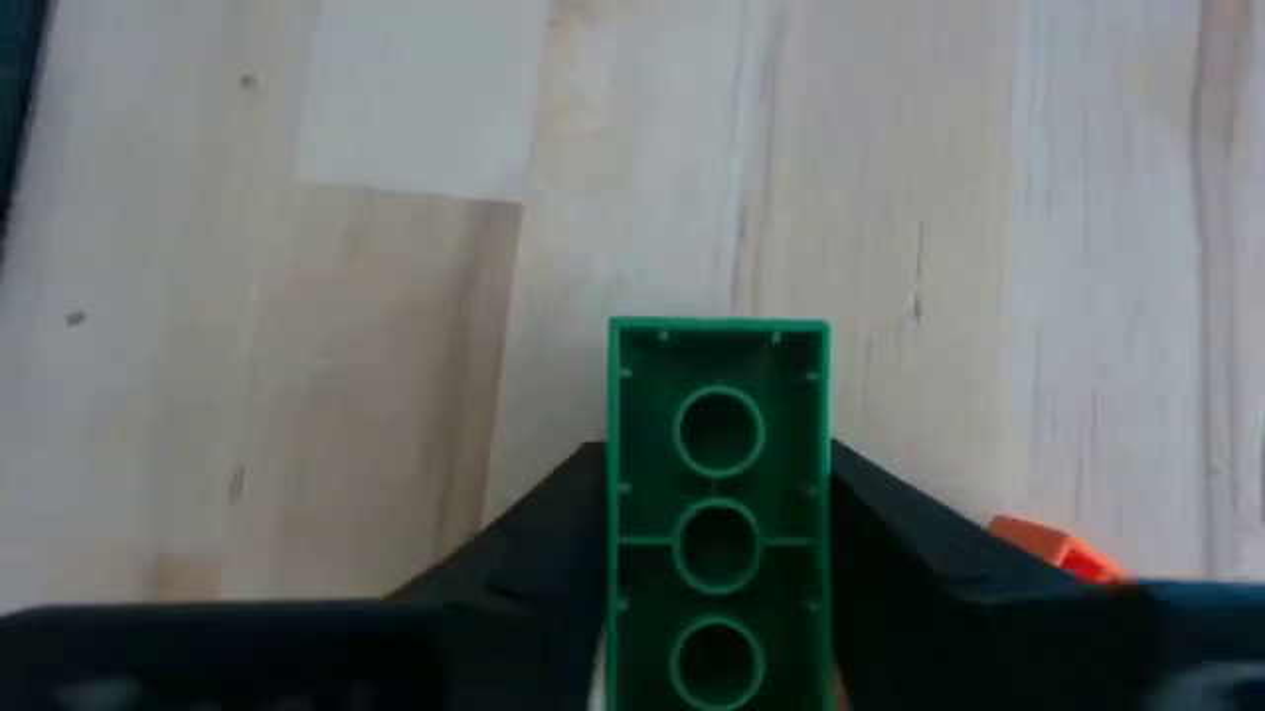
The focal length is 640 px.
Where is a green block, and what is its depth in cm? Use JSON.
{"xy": [718, 382], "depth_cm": 9.3}
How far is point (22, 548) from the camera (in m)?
0.109
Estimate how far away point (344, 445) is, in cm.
11.1
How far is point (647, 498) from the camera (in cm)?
9.1
